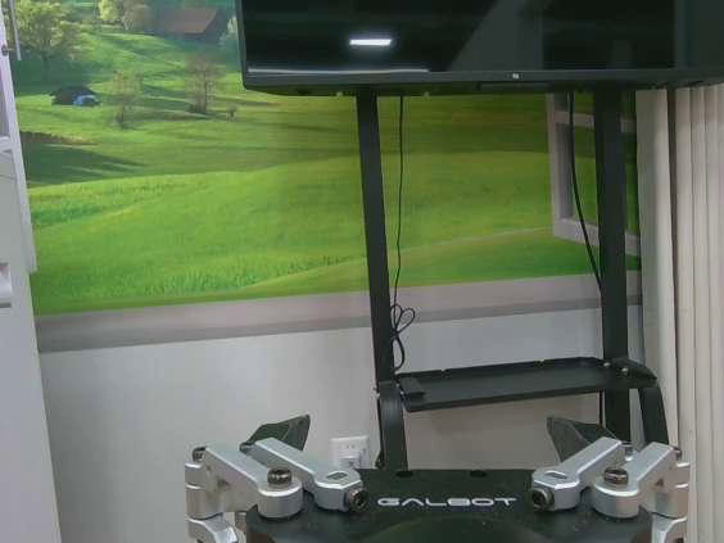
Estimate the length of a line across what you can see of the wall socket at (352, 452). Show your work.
Real size ≈ 8.8 cm
Edge pixels: (331, 454), (368, 451)
Size in pixels = √((368 − 331)² + (454 − 451)²) = 37 px
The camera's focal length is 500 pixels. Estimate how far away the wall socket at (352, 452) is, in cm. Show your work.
Distance = focal length × real size ÷ size in pixels = 500 × 8.8 ÷ 37 = 118.9 cm
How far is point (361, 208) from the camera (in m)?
1.14
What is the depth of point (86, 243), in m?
1.10
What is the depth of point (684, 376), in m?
1.10
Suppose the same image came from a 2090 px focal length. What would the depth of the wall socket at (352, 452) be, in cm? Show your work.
Distance = focal length × real size ÷ size in pixels = 2090 × 8.8 ÷ 37 = 497.1 cm
